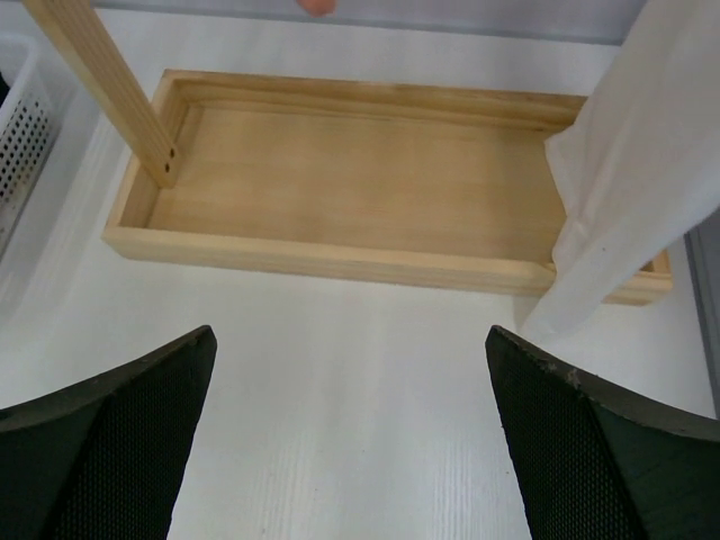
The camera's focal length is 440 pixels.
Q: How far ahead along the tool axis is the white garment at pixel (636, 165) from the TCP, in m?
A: 0.194 m
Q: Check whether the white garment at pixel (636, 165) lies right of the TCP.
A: Yes
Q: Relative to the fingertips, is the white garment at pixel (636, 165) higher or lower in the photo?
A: Higher
